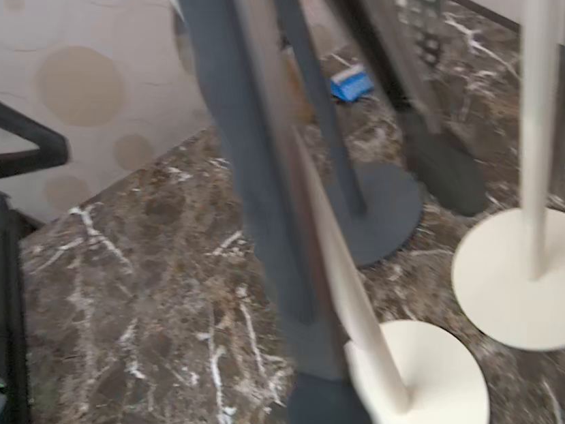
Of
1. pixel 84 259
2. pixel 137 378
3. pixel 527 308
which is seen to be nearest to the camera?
pixel 527 308

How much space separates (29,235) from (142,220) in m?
0.22

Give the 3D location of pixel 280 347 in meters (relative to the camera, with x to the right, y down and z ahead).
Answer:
(0.001, 0.120, 0.430)

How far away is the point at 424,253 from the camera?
16.96 inches

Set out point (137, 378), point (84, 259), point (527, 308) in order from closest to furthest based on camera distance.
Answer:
point (527, 308)
point (137, 378)
point (84, 259)

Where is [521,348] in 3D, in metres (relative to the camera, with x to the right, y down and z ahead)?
(0.195, 0.103, 0.336)

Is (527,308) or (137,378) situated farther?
(137,378)

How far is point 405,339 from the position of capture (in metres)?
0.38

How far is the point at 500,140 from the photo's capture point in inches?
18.96

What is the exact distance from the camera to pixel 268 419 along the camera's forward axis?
39.0 cm

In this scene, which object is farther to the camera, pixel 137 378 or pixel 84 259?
pixel 84 259

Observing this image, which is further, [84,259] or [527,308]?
[84,259]

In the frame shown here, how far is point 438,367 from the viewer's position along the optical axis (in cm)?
35.3

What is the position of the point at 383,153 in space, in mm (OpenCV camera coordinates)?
(124, -65, 540)

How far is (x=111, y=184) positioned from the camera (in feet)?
2.33

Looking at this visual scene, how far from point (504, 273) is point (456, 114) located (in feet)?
0.73

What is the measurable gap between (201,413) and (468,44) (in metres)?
0.54

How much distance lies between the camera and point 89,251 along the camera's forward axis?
24.89 inches

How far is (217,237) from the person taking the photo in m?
0.56

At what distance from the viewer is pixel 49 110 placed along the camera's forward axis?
0.71 m

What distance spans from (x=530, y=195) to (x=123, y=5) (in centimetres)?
57.3

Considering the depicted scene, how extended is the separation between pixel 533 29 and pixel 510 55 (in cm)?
38.5

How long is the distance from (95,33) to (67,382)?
1.354 feet
